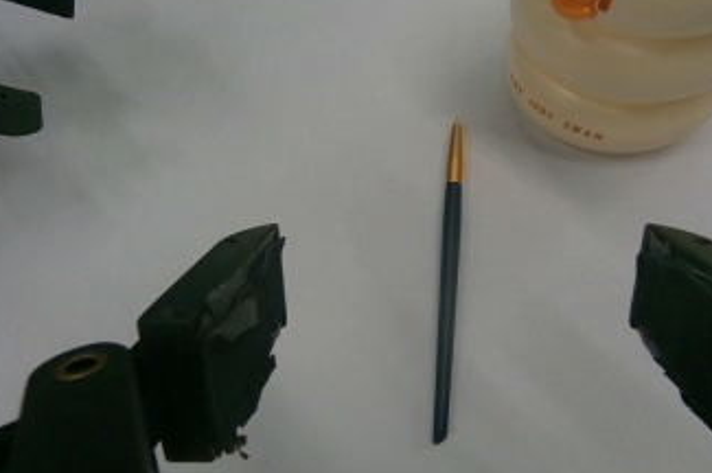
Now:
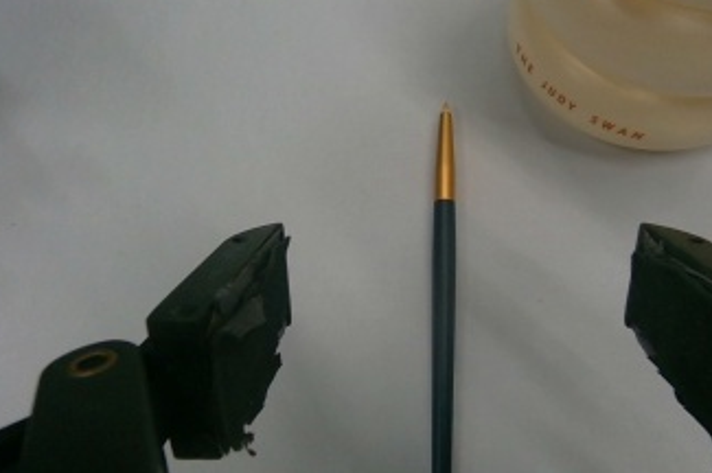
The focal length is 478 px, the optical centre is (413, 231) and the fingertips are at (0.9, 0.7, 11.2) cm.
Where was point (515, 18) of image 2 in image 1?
[510, 55]
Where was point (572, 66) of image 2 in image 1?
[546, 84]
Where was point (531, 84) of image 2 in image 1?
[521, 102]
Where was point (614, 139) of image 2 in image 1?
[584, 142]
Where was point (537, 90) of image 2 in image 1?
[526, 107]
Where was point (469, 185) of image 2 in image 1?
[474, 179]
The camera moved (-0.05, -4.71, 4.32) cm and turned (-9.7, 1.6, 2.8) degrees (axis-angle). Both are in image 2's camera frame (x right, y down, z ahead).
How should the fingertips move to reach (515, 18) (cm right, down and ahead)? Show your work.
Same point in image 1: (510, 55)
Lens distortion: small
Without the rotation = (510, 55) rotated by (9.7, -1.6, -2.8) degrees = (492, -47)
Disparity in y = -47 - 18 = -65 px
Pixels from centre = -47 - 231 = -278 px
Depth = (focal length * move down - pixels from centre * move ahead) / disparity = (478 * (-4.71) - (-278) * 4.32) / (-65) = (-2251.38 - (-1200.96)) / (-65) = -1050.42 / (-65) = 16.2 cm
Right of the camera = (x - centre x) * depth / focal length = (515 - 413) * 16.2 / 478 = 3.5 cm
Down from the camera = (y - centre y) * depth / focal length = (18 - 231) * 16.2 / 478 = -7.2 cm
Offset = (right, down, depth) - fingertips = (3.5, -7.2, 16.2) - (0.9, 0.7, 11.2) = (2.6, -7.9, 5.0) cm
Between the fingers? no
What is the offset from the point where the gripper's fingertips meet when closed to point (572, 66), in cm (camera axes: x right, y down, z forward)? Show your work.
Same point in image 1: (546, 84)
Lens distortion: small
Without the rotation = (546, 84) rotated by (9.7, -1.6, -2.8) degrees = (531, -15)
Disparity in y = -15 - 66 = -81 px
Pixels from centre = -15 - 231 = -246 px
Depth = (focal length * move down - pixels from centre * move ahead) / disparity = (478 * (-4.71) - (-246) * 4.32) / (-81) = (-2251.38 - (-1062.72)) / (-81) = -1188.66 / (-81) = 14.7 cm
Right of the camera = (x - centre x) * depth / focal length = (572 - 413) * 14.7 / 478 = 4.9 cm
Down from the camera = (y - centre y) * depth / focal length = (66 - 231) * 14.7 / 478 = -5.1 cm
Offset = (right, down, depth) - fingertips = (4.9, -5.1, 14.7) - (0.9, 0.7, 11.2) = (4.0, -5.8, 3.5) cm
Between the fingers? no
